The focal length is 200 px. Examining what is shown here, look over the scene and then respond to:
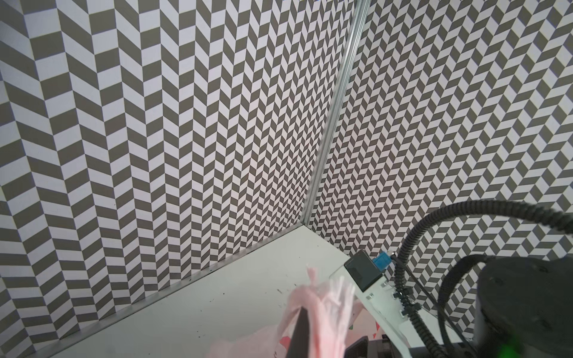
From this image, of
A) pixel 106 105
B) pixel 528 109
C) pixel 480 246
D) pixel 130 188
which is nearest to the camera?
pixel 106 105

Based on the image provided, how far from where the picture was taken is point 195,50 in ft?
1.11

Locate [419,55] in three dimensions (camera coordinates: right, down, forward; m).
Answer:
(0.330, -0.362, 0.565)

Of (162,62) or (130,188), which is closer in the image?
(162,62)

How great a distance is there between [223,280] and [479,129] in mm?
767

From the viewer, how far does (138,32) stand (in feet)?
0.92

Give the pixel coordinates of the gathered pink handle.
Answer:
[328, 310]

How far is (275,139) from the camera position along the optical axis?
1.855 feet

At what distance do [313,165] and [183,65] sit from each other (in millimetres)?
526

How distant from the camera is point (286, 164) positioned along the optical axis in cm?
65.4

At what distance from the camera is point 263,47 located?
42.9 centimetres

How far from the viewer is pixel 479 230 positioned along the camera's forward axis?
57.2cm

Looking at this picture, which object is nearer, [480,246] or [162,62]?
[162,62]

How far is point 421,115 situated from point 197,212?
2.177 feet

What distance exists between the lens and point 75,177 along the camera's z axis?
288mm

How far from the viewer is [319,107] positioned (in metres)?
0.67

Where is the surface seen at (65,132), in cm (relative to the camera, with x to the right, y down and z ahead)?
(-31.4, -7.3, 26.5)

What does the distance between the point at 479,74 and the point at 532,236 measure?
41.3 centimetres
